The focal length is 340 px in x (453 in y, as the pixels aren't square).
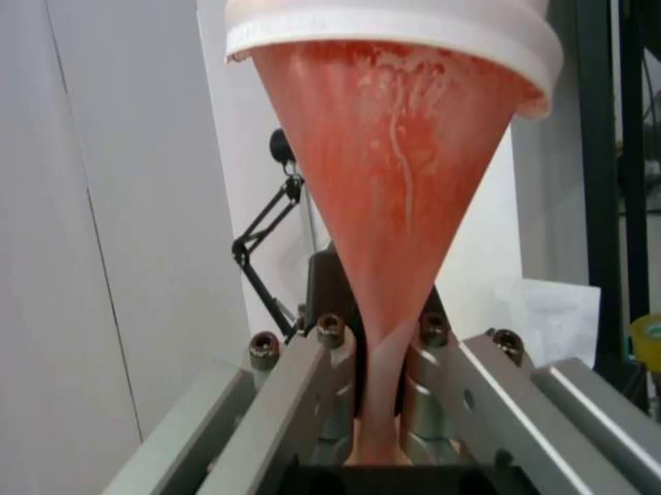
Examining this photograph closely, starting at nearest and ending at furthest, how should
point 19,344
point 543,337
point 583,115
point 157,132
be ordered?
point 543,337 < point 583,115 < point 19,344 < point 157,132

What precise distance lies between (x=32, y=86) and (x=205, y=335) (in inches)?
26.26

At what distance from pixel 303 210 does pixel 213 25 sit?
1.694 feet

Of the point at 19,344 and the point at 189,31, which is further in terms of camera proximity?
the point at 189,31

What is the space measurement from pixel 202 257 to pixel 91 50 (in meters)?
0.511

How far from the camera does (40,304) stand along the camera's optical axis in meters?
0.815

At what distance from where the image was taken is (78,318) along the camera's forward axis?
0.869 meters

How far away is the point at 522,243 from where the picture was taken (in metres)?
0.570

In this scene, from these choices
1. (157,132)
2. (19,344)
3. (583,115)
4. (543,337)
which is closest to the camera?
(543,337)

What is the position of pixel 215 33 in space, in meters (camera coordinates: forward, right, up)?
(1.005, -0.351, 0.488)

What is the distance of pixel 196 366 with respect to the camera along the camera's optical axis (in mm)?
1090

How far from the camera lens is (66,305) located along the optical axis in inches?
33.47

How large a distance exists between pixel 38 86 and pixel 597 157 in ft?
3.912

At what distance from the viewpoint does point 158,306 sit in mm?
1004

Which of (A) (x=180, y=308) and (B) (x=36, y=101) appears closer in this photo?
(B) (x=36, y=101)

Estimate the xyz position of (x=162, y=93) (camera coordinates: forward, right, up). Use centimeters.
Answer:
(99.1, -50.4, 34.8)

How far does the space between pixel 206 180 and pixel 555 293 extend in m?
0.980

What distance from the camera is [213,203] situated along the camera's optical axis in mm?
1111

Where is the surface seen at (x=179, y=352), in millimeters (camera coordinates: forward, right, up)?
(1049, -478, -245)

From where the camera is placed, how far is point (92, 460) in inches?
35.29

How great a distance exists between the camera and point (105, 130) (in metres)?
0.897

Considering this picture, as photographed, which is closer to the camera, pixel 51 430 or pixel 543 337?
pixel 543 337

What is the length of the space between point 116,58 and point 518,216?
1027 mm
